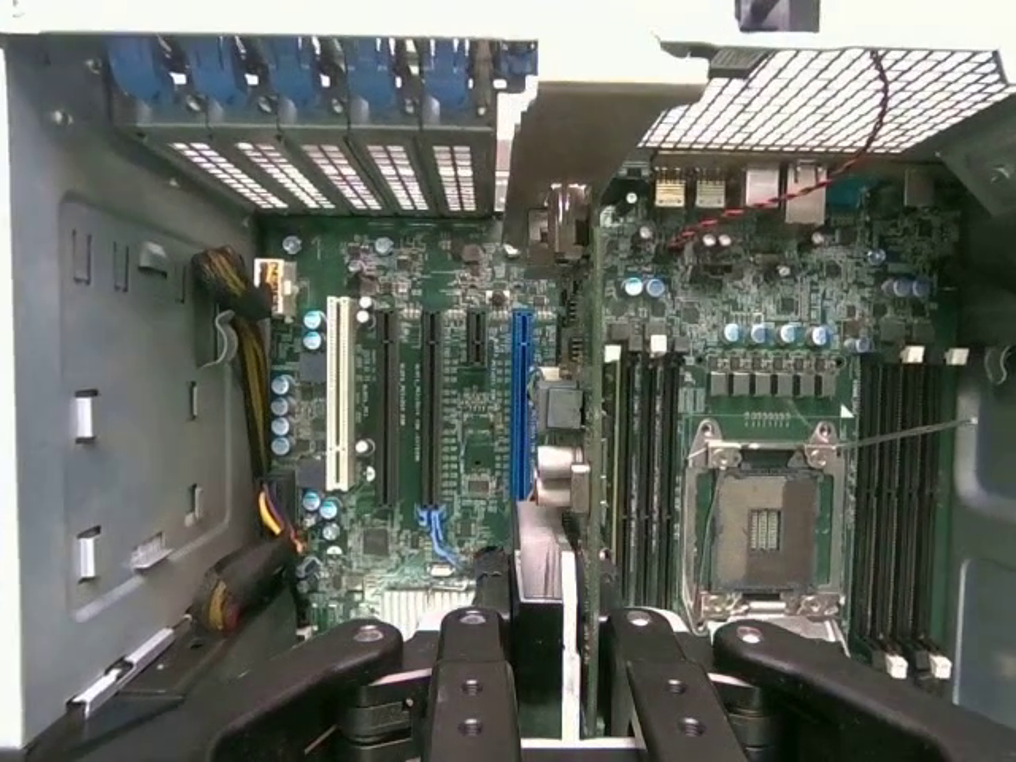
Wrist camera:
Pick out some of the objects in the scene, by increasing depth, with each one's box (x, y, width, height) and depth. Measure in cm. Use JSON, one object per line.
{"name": "black cable bundle", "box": [192, 246, 79, 232], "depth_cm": 21.6}
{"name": "black cable bundle", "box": [190, 537, 105, 96], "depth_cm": 22.1}
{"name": "blue cable", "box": [418, 506, 41, 61], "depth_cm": 27.9}
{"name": "green computer motherboard", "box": [259, 171, 705, 494], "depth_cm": 28.5}

